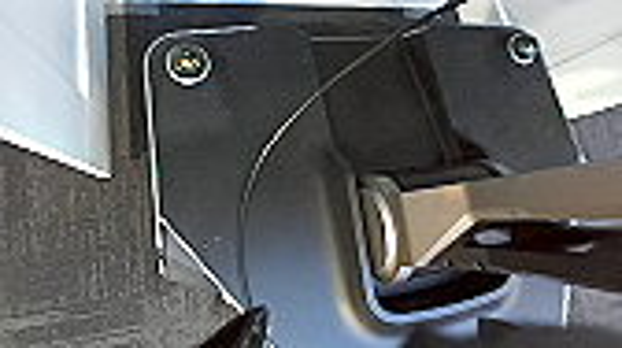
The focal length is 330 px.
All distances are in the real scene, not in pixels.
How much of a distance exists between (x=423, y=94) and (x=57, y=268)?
2.342 feet

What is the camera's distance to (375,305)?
1.235 feet

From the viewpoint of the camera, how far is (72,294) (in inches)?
23.76

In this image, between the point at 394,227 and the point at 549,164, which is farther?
the point at 549,164

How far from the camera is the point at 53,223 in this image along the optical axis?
1.997ft

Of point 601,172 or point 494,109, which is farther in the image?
point 494,109

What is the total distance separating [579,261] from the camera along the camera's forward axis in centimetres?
19.7

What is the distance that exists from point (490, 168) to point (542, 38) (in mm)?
417

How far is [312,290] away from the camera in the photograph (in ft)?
1.274

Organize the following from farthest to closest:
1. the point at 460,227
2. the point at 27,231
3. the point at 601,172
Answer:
the point at 27,231, the point at 460,227, the point at 601,172

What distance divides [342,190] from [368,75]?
22.7cm

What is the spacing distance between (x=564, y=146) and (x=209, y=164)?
55.6 centimetres

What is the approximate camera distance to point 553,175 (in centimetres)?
19.3

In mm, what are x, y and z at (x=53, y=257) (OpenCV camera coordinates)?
(-462, 135, 603)

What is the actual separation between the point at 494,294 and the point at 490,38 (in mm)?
417

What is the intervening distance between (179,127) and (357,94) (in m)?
0.266

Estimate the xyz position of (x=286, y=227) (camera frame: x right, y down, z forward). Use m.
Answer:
(-0.024, 0.053, 0.400)

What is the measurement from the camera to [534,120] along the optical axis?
0.535 meters

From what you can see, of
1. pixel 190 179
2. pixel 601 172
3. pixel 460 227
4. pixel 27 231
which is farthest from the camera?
pixel 27 231

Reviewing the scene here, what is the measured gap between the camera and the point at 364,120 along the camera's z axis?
497 millimetres

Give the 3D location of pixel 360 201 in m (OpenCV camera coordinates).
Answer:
(0.064, 0.022, 0.392)

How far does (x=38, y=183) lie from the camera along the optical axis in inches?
24.05

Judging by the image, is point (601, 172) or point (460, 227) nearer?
point (601, 172)
